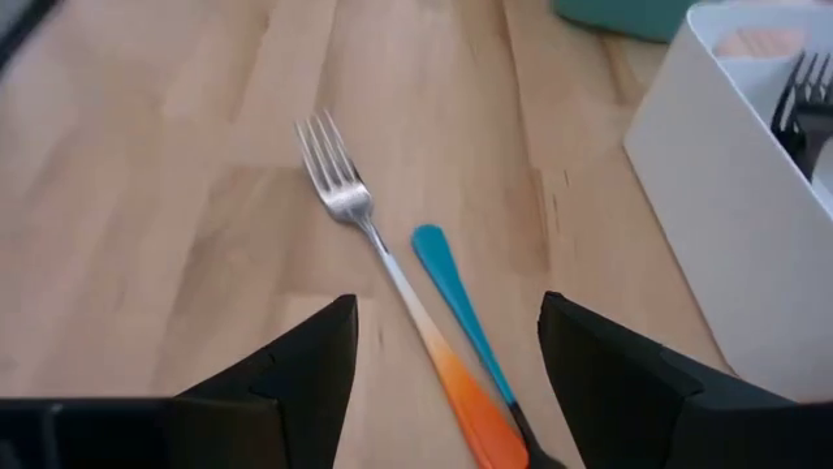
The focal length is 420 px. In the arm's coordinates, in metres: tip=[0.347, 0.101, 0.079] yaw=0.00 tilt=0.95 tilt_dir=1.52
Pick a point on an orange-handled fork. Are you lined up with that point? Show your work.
Orange-handled fork: at (392, 267)
Spot straight below the gripper: (423, 395)
Offset right in the image: about -0.016 m
Offset up in the image: about 0.059 m
Image right, in the arm's axes = (cos(yaw), sin(yaw)) = (cos(0.00), sin(0.00)) = (1.000, 0.000)
Image up, in the arm's axes = (-sin(yaw), cos(yaw)) = (0.000, 1.000)
Move = offset right * image right + offset up * image up = -0.016 * (1.000, 0.000) + 0.059 * (0.000, 1.000) = (-0.016, 0.059) m
New position = tip + move = (0.347, 0.101) + (-0.016, 0.059) = (0.331, 0.160) m
Length of the move = sqrt((-0.016)^2 + 0.059^2) = 0.061 m
Lined up (within 0.02 m)? 0.061 >= 0.02, so no
